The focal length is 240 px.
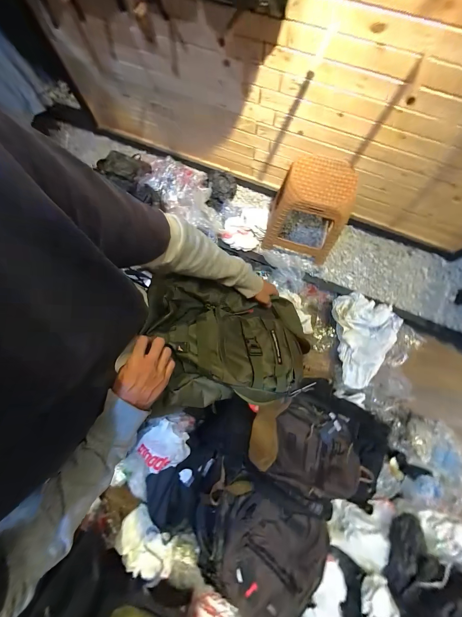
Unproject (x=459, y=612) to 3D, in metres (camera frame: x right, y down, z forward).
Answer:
(0.808, 1.072, 0.837)

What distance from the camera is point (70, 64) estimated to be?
1.287 m

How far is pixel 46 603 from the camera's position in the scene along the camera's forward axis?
2.053 ft

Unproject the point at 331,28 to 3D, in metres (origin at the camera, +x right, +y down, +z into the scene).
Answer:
(0.322, -0.896, 0.759)

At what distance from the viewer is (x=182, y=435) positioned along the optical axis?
3.991 feet

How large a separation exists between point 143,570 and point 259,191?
6.619ft

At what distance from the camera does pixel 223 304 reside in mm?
627

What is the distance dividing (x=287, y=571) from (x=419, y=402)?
1.131 m

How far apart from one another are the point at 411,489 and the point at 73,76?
9.339 feet

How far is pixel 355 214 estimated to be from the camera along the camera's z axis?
1.362 metres

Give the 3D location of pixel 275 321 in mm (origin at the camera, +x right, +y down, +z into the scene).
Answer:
(116, 35, 620)

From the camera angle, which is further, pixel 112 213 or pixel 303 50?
pixel 303 50

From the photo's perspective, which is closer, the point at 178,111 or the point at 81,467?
the point at 81,467

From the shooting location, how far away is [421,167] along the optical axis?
101.7 centimetres

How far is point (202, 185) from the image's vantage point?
1399 millimetres

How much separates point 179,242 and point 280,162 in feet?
3.770

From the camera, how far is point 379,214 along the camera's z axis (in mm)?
1301

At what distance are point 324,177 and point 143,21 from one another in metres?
0.901

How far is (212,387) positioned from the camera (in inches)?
19.96

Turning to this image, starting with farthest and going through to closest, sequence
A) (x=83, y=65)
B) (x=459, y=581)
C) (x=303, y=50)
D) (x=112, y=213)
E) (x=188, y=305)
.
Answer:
(x=83, y=65) > (x=459, y=581) > (x=303, y=50) > (x=188, y=305) > (x=112, y=213)

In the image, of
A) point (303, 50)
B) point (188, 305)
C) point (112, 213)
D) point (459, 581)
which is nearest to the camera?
point (112, 213)

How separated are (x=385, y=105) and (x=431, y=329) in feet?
3.757
